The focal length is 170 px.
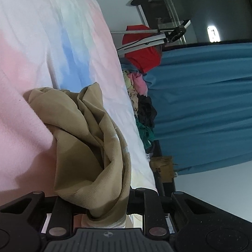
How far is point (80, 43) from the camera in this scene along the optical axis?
34.5 cm

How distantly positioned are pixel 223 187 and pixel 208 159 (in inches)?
16.36

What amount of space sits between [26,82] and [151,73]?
1558 mm

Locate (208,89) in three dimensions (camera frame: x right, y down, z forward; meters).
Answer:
(0.862, -0.385, 1.627)

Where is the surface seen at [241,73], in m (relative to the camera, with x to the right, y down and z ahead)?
(1.234, -0.576, 1.452)

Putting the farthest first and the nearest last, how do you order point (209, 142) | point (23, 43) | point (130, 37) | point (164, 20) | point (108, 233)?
point (209, 142) > point (164, 20) > point (130, 37) > point (23, 43) > point (108, 233)

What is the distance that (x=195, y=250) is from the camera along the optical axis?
45 mm

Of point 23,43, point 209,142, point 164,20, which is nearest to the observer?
point 23,43

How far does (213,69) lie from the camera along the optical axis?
149.9 cm

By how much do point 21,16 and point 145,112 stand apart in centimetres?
138.7

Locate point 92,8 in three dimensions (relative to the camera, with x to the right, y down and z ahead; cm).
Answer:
(-9.4, -37.5, 44.1)

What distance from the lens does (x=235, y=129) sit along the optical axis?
1745 mm

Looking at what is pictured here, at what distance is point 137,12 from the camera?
1425 mm

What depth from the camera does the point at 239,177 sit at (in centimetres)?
177.9

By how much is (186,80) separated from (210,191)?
1.316 metres

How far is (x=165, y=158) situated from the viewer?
75.77 inches

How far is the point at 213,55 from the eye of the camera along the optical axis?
4.717 feet

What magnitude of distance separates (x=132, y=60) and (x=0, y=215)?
1.404 metres

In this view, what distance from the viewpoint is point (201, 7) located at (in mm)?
1405

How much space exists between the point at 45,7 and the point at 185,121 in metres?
1.795

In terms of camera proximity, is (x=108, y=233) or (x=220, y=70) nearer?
(x=108, y=233)

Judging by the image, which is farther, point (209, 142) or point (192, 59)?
point (209, 142)

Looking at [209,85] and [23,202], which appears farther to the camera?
[209,85]
